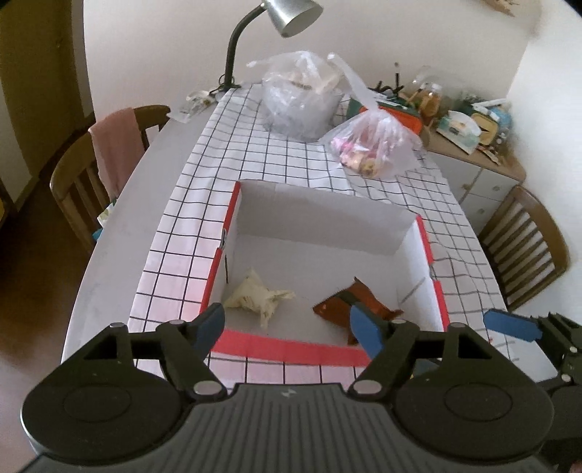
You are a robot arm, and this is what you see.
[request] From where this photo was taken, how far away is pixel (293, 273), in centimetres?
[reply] Around 40.4 centimetres
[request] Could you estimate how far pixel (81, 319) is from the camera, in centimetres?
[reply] Around 29.3 centimetres
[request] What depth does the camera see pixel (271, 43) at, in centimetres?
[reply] Around 74.8 centimetres
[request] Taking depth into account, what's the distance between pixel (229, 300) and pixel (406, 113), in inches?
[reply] Around 22.8 inches
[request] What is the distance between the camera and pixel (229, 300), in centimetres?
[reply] Around 33.7 centimetres
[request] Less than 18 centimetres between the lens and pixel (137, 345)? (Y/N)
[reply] Y
